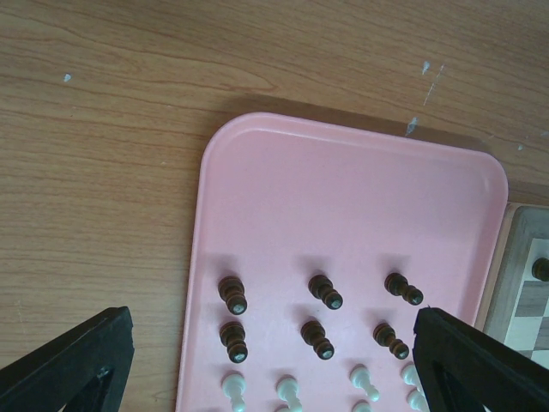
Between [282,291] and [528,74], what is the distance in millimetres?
237

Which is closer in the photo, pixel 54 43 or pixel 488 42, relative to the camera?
pixel 54 43

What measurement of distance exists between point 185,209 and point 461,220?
199 mm

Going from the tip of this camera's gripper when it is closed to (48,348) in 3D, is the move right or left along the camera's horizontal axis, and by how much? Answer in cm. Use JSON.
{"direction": "left", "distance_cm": 4.6}

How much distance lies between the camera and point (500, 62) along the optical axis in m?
0.234

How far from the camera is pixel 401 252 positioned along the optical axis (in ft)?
0.790

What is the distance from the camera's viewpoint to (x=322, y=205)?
0.217 metres

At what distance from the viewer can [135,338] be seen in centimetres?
20.4

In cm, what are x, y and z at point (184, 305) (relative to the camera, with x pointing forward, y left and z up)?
(20.9, 5.4, -6.1)

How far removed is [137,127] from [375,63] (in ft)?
0.487

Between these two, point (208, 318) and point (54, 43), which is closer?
point (54, 43)

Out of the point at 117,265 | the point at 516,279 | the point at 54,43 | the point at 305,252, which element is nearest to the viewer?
the point at 54,43

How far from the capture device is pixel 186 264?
204 millimetres

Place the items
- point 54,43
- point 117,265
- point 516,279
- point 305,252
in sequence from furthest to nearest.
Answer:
point 516,279, point 305,252, point 117,265, point 54,43

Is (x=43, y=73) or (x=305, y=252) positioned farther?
(x=305, y=252)

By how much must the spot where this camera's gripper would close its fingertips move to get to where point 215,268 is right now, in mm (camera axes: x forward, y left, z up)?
(111, 35, -3)

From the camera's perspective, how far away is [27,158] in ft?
0.557

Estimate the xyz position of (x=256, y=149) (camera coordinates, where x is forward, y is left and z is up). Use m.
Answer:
(0.198, 0.008, 0.034)

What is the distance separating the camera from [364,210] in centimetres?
22.6

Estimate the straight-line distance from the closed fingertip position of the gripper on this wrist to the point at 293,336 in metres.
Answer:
0.147

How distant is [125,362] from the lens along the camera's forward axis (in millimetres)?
93

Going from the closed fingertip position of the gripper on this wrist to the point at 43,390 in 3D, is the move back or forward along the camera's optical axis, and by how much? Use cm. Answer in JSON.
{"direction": "back", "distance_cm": 3.4}

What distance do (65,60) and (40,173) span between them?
5.9 cm

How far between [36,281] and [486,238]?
11.87 inches

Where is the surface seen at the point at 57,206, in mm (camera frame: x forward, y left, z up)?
(178, 114, 1)

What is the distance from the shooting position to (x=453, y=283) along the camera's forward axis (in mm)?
260

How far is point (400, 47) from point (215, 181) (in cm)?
14.4
